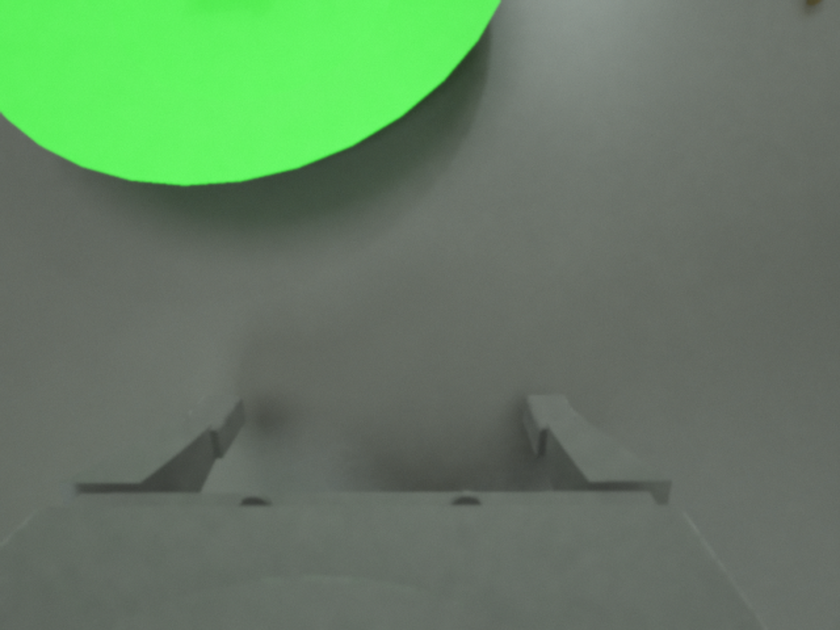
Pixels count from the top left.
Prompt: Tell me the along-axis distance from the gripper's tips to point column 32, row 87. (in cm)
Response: Estimated 5.3 cm.

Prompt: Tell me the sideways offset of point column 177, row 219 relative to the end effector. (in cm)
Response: Around 6.7 cm to the left.

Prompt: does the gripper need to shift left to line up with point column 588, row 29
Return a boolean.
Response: False

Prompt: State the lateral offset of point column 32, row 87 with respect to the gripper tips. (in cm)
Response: From here, 10.9 cm to the left.

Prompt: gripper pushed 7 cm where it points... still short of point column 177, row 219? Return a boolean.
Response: False

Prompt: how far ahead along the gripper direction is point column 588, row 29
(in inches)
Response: Point column 588, row 29: 2.8 in.

